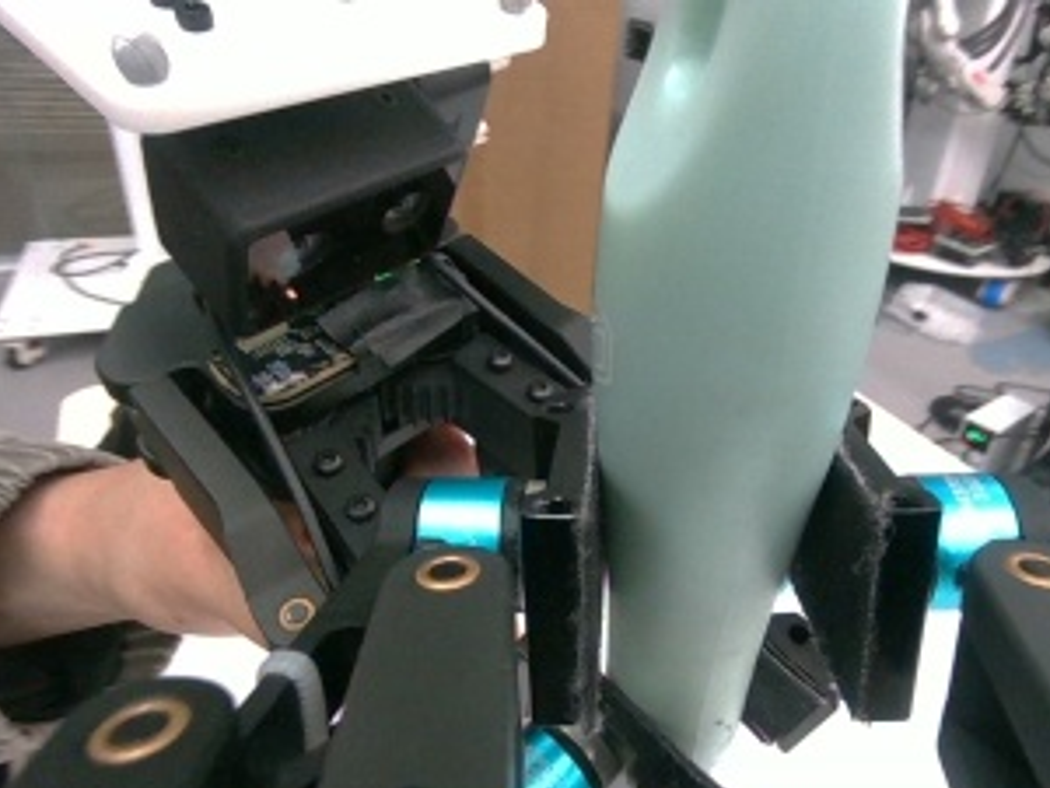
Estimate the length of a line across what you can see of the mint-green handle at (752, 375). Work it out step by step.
Actual size ≈ 2.5 cm
Edge pixels: (604, 359), (851, 387)
Apparent size = √((851 - 604)² + (387 - 359)²) = 249 px
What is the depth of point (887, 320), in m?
2.558
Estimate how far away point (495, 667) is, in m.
0.055
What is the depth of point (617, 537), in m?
0.090
